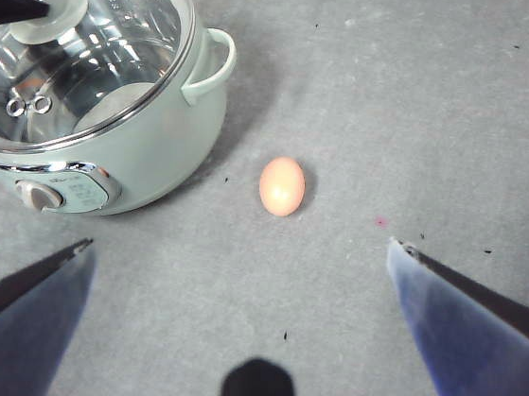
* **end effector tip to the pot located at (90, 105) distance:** 41 centimeters
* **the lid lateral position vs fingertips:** left 22 centimeters
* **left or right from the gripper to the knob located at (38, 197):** left
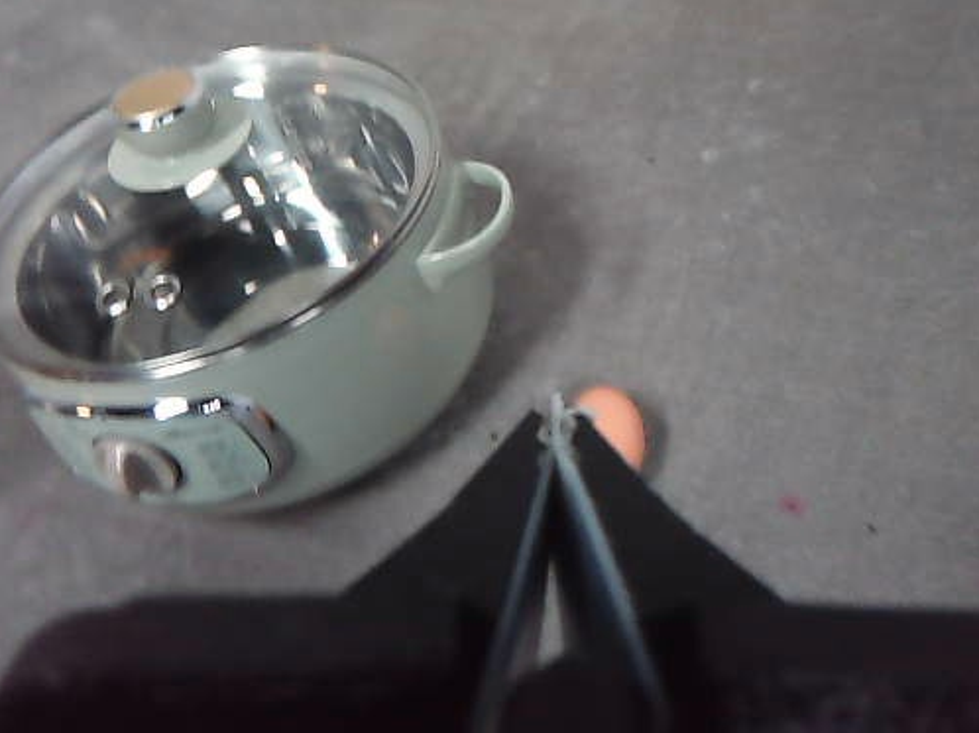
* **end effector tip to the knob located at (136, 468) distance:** 33 centimeters
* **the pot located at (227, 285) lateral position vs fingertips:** left 20 centimeters
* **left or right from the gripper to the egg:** right
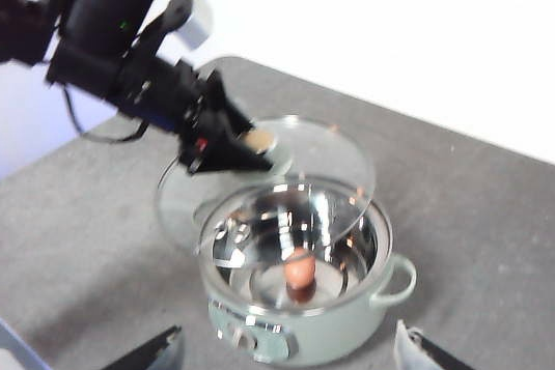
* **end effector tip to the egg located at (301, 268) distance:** 45 centimeters
